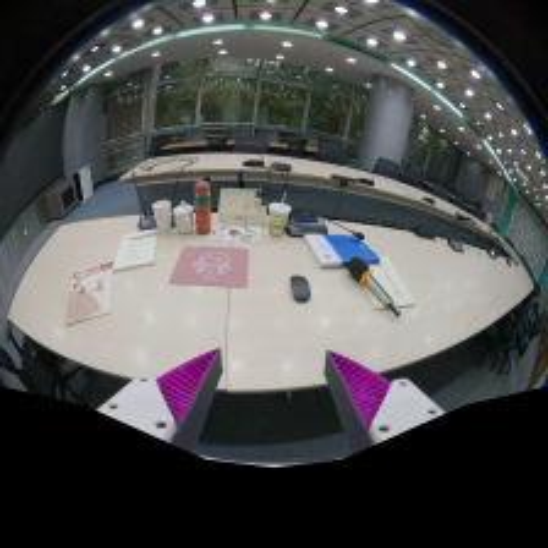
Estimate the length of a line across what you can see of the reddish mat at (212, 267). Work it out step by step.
True span ≈ 25.9 cm
Edges: (174, 267), (248, 267)
Apparent span = 248 - 174 = 74 px
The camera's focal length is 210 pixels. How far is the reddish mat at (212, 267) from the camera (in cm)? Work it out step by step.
Depth = focal length · true span / apparent span = 210 · 25.9 / 74 = 73.5 cm
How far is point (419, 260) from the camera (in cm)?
94.9
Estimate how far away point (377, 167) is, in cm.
317.9
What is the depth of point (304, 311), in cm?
61.4
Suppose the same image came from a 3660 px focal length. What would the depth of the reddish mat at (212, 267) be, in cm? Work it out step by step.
Depth = focal length · true span / apparent span = 3660 · 25.9 / 74 = 1281.0 cm
